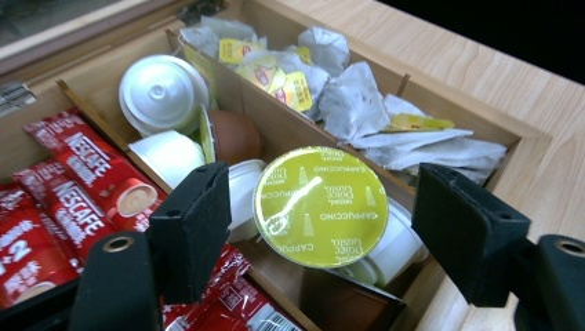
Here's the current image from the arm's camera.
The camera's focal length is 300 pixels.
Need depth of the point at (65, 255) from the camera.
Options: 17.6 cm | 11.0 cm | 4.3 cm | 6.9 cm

11.0 cm

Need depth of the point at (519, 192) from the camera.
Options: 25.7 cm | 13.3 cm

13.3 cm

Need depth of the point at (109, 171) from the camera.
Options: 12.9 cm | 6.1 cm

12.9 cm

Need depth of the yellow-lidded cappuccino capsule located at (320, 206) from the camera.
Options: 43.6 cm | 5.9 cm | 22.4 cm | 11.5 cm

11.5 cm

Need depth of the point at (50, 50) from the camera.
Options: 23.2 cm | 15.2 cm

15.2 cm

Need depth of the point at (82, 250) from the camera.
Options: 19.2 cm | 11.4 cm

11.4 cm

